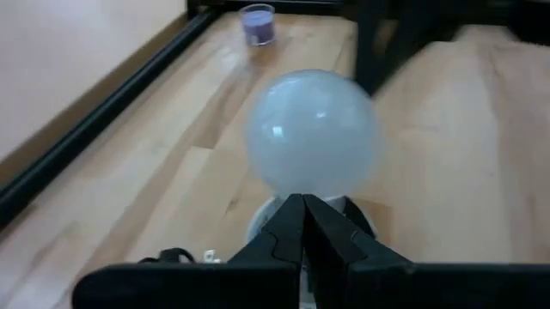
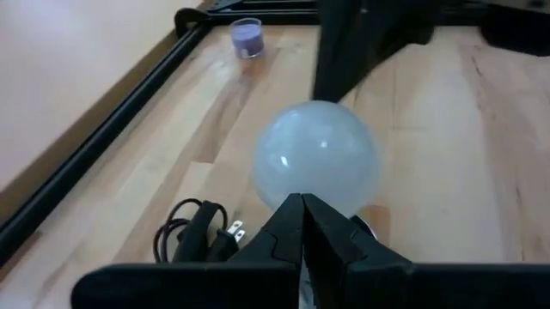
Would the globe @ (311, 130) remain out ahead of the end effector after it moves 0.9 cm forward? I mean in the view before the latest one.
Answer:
Yes
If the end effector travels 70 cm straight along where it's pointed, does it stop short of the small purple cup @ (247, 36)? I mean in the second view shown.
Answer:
No
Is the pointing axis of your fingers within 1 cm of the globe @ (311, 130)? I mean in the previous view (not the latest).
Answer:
No
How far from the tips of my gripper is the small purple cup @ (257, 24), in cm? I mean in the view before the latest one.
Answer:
37.4 cm
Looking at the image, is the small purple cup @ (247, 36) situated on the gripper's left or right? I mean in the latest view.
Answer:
Left
